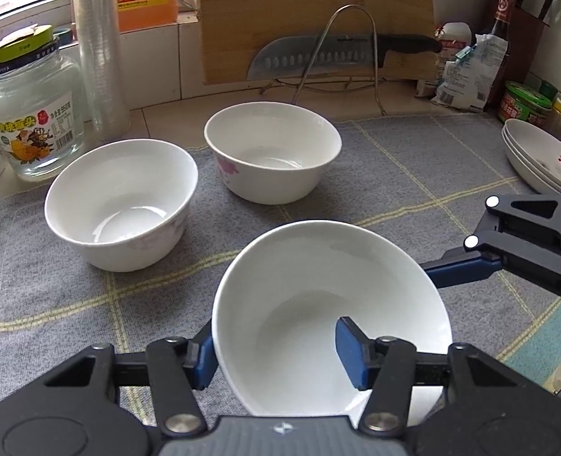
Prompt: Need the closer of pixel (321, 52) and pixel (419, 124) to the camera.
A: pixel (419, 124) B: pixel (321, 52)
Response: B

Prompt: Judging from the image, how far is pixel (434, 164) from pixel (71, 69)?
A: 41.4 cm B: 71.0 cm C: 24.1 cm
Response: A

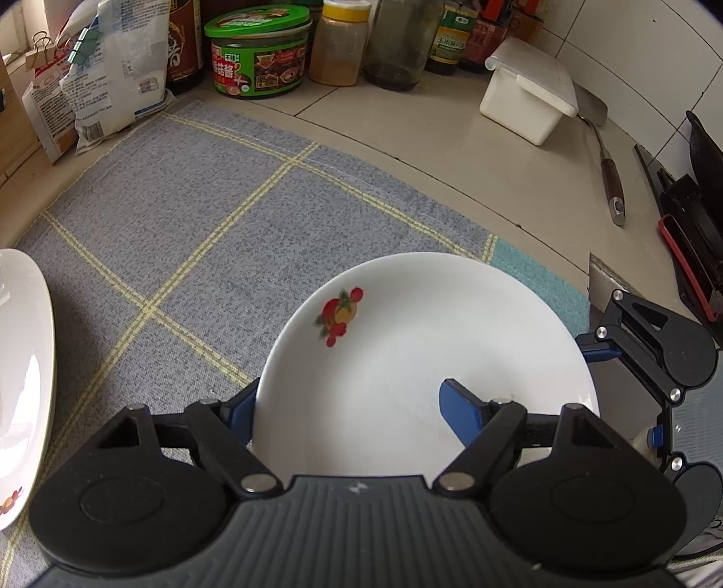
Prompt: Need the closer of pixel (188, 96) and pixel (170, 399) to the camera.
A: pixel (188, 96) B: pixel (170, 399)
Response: B

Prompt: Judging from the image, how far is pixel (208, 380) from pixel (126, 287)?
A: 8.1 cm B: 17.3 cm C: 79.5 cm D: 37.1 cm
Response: A

